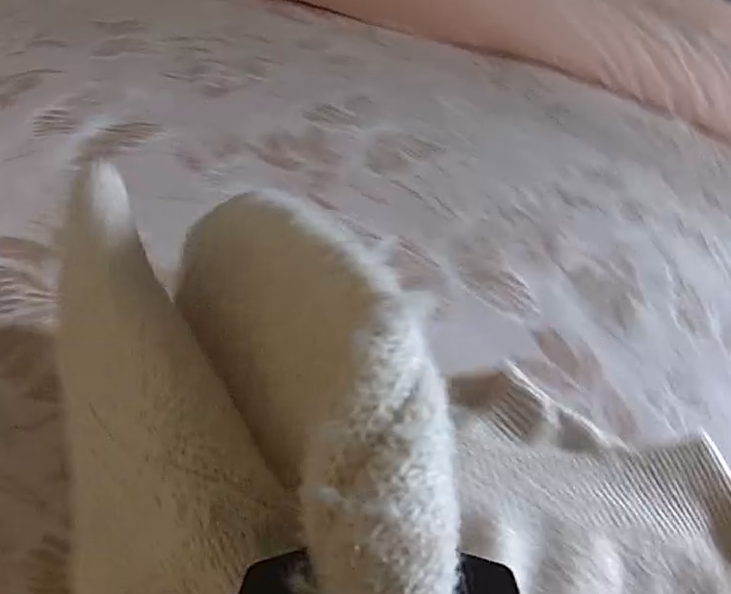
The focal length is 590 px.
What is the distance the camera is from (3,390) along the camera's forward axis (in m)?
0.266

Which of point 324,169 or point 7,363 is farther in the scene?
point 324,169

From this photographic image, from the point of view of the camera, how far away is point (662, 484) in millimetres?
316

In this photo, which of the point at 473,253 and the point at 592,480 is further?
the point at 473,253

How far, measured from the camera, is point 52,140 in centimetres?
42.2

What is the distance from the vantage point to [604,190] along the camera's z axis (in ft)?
2.035

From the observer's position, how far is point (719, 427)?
0.397 metres

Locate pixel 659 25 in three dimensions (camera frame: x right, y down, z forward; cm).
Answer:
(54.0, -52.5, 93.2)

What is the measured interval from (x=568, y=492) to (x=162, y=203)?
0.328m

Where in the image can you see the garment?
(373, 503)

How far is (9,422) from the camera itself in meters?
0.256

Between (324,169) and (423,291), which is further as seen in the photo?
(324,169)

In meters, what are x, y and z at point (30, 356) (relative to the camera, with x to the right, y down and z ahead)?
(-0.183, 0.028, 0.286)

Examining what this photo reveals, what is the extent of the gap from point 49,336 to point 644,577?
0.351 metres

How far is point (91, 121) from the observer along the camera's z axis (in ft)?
1.485

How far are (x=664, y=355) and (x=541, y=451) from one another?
0.187m

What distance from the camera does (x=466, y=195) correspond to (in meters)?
0.518

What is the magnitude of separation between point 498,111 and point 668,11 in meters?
0.674
